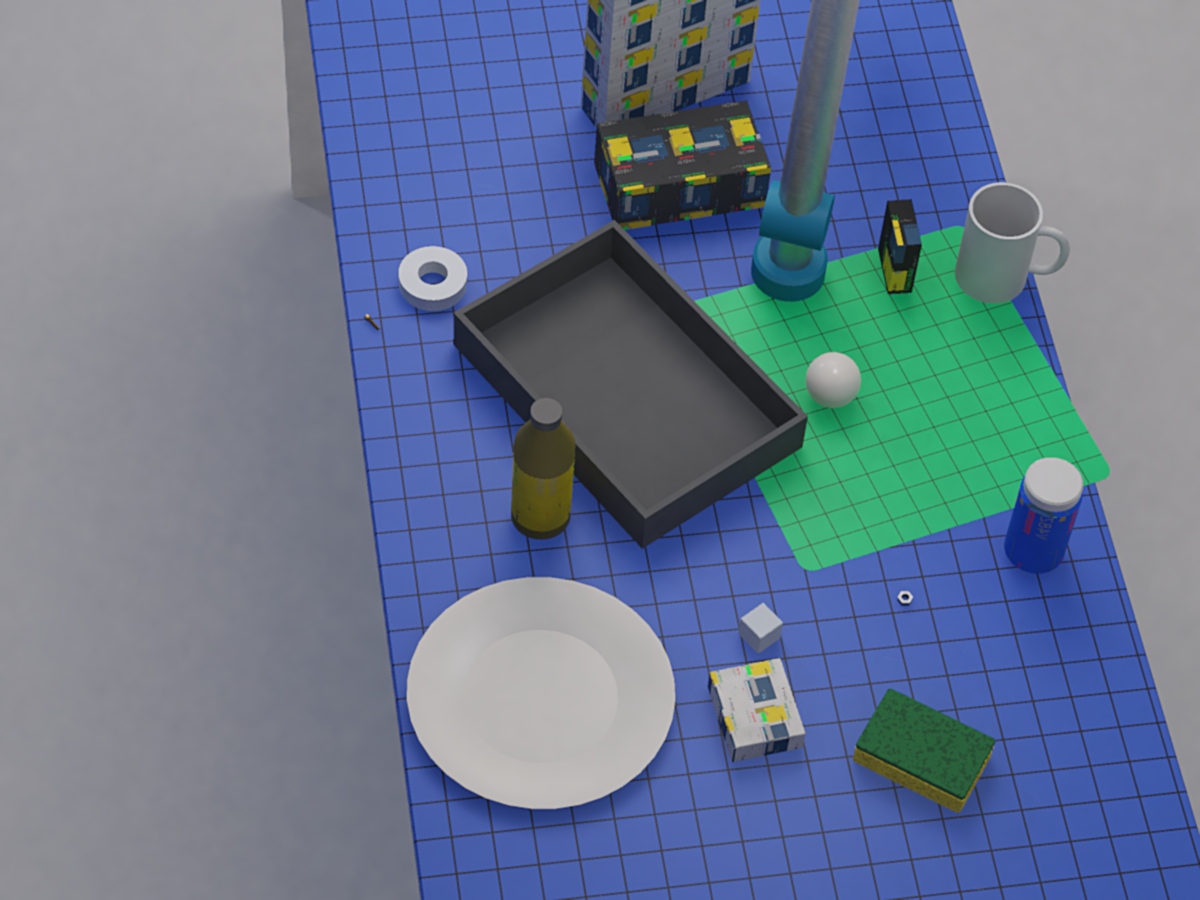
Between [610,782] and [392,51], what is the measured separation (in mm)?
959

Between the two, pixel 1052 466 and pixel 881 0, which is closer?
pixel 1052 466

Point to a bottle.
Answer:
(542, 473)

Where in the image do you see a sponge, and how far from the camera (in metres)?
[923, 750], 2.827 metres

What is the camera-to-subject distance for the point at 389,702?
12.342 feet

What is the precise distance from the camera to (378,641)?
3.813 m

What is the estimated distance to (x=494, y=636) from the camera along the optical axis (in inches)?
114.50

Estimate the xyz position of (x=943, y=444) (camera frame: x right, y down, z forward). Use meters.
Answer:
(0.352, -0.006, 3.073)

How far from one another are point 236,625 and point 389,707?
9.04 inches

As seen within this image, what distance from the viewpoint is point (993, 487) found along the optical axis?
3045 mm

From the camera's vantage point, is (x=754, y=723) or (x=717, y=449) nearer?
(x=754, y=723)

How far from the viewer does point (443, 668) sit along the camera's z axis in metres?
2.879

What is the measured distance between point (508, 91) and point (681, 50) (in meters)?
0.211

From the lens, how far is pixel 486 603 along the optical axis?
2.921 m

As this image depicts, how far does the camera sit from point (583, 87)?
10.775 feet

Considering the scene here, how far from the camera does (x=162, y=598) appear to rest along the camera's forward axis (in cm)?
383.4

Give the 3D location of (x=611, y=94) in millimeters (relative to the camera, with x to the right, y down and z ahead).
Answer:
(12, -383, 3233)

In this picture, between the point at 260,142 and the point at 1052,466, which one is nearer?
the point at 1052,466

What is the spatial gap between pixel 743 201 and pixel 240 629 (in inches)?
38.61
